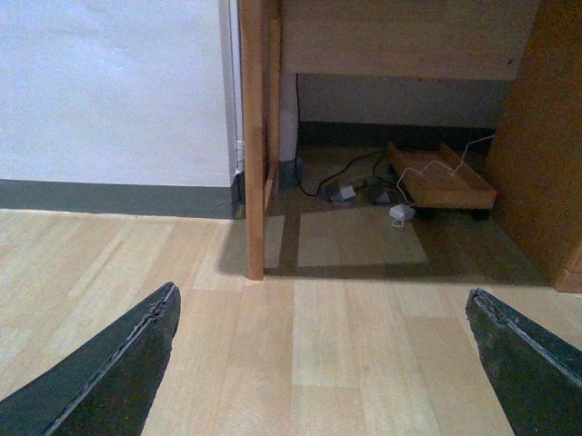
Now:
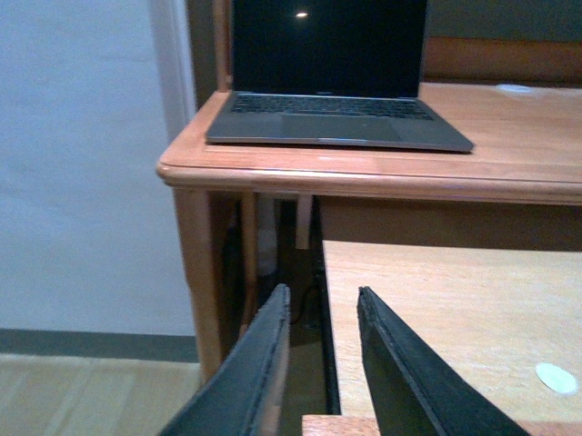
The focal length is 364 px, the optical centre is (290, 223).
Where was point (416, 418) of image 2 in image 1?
on the gripper
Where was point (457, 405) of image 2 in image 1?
on the gripper
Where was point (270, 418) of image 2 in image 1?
on the gripper
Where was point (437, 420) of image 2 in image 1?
on the gripper
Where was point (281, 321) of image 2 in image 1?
on the gripper
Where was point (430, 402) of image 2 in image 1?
on the gripper
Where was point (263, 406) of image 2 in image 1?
on the gripper
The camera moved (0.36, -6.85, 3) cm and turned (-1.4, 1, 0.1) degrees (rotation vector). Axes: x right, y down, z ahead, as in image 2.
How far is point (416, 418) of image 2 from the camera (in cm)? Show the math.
Same point in image 1: it moves with the camera, so can't triangulate
Depth ≈ 6.6 cm
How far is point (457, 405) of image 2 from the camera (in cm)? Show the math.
Same point in image 1: it moves with the camera, so can't triangulate
Depth ≈ 6.1 cm
